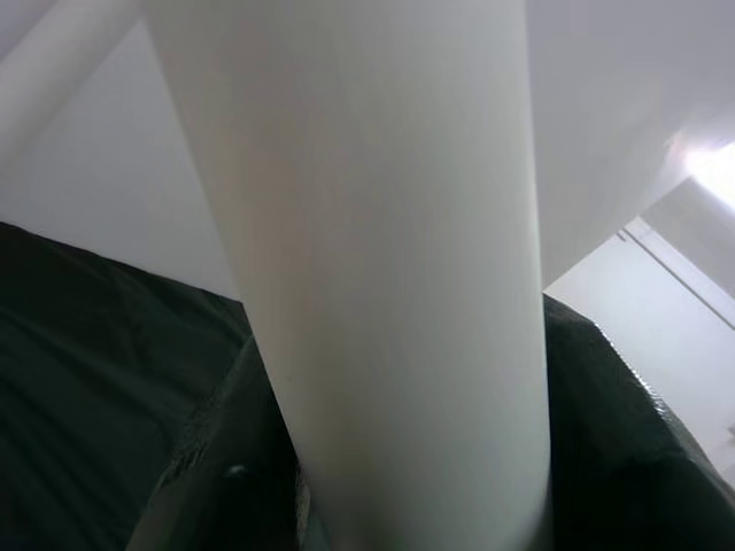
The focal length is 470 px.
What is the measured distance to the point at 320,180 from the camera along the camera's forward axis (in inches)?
2.28

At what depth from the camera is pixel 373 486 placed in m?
0.058

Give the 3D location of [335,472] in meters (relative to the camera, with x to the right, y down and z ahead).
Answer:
(-0.005, 0.026, 0.060)

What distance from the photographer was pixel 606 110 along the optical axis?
32.73 inches

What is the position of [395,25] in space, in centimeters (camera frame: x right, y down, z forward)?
(0.2, -2.8, 5.2)

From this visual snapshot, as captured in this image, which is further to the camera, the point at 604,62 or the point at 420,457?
the point at 604,62

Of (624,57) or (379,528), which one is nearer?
(379,528)

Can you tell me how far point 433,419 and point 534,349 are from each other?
0.015 metres

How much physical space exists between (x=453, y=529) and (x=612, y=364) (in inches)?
1.19

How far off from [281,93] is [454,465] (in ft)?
0.161

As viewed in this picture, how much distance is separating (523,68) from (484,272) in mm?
28

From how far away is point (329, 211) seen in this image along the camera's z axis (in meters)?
0.058

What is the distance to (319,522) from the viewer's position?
0.065 metres

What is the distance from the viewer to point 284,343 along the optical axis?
5.8cm

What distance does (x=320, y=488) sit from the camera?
0.063 meters

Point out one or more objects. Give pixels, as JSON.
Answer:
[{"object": "shaft", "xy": [380, 287]}]

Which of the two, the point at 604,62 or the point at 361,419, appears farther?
the point at 604,62

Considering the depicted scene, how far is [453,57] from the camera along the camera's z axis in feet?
0.179
